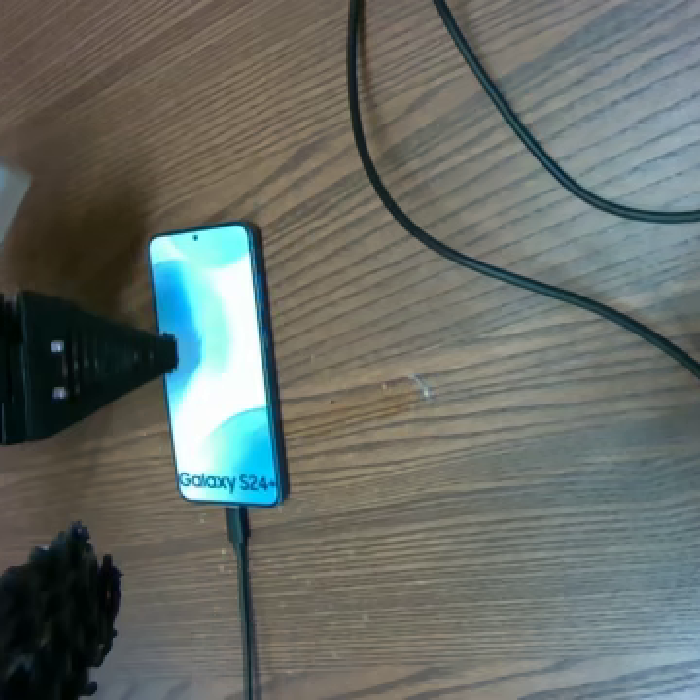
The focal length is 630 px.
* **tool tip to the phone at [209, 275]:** 0.292m
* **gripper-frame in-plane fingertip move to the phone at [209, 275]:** left: 0.126m, down: 0.037m
